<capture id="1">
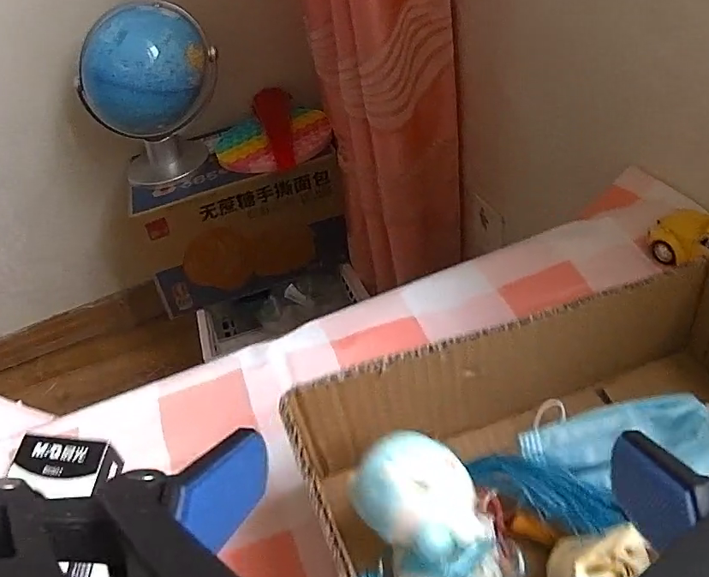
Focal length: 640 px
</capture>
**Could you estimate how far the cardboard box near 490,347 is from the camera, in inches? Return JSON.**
{"value_in": 11.3}

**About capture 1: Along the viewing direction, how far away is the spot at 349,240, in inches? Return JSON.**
{"value_in": 41.0}

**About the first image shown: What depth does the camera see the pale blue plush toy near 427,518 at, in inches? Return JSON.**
{"value_in": 9.3}

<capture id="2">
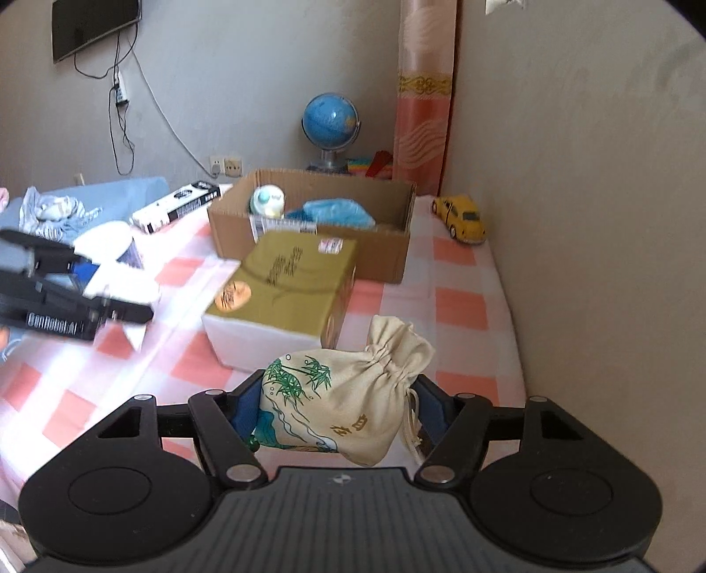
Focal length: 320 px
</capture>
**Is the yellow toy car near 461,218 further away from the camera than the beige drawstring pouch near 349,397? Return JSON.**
{"value": true}

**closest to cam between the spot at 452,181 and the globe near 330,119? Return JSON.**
{"value": "spot at 452,181"}

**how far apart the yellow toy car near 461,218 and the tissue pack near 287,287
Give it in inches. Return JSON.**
{"value_in": 11.0}

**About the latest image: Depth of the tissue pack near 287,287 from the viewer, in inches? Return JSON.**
{"value_in": 10.0}

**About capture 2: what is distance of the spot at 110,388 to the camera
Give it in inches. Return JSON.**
{"value_in": 9.5}

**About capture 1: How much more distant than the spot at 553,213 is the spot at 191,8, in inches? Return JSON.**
{"value_in": 12.3}

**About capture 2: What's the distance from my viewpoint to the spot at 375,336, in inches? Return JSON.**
{"value_in": 5.5}

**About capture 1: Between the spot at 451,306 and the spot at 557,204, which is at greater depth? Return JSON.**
{"value": "spot at 557,204"}

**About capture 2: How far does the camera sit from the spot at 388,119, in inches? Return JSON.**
{"value_in": 45.5}

